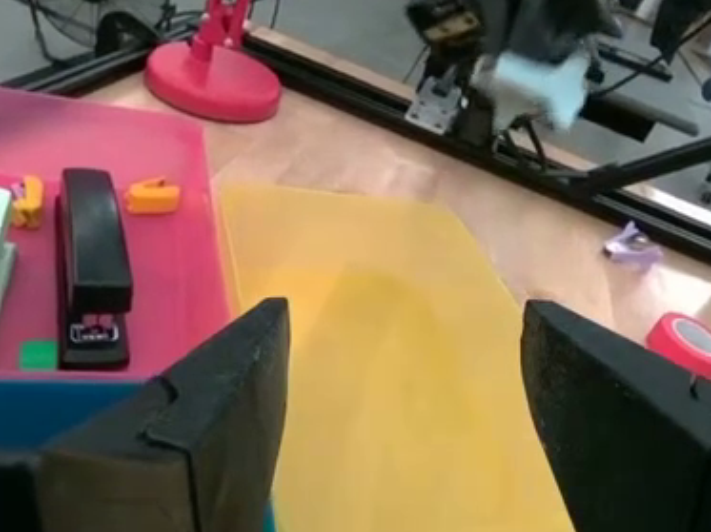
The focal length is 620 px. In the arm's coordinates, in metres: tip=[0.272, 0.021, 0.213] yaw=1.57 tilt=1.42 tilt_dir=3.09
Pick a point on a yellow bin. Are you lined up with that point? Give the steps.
Yellow bin: pixel (378, 336)
Spot straight below the gripper: below the image
Error right in the image ~ 0.080 m
Error up in the image ~ 0.251 m
Image right, in the arm's axes = (cos(yaw), sin(yaw)) = (cos(1.57), sin(1.57)) = (0.001, 1.000)
Image up, in the arm's axes = (-sin(yaw), cos(yaw)) = (-1.000, 0.001)
Move = error right * image right + error up * image up = 0.080 * (0.001, 1.000) + 0.251 * (-1.000, 0.001) = (-0.251, 0.080) m
Target = tip + move = (0.272, 0.021) + (-0.251, 0.080) = (0.021, 0.101) m
Distance to move = sqrt((-0.251)**2 + 0.080**2) = 0.263 m
Lined up (within 0.02 m)? 0.263 >= 0.02, so no
